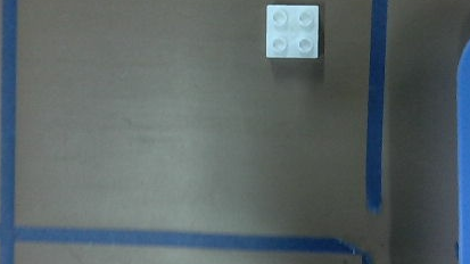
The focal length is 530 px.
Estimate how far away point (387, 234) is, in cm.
35.1
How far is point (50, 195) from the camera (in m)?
0.352
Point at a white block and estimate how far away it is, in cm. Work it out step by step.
Location: (291, 25)
Edge pixels: (266, 31), (318, 31)
Size in the image = 318 - 266 = 52 px
Real size ≈ 3.2 cm
Distance = focal length * real size / size in the image = 530 * 3.2 / 52 = 32.6 cm
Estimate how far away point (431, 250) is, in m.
0.350
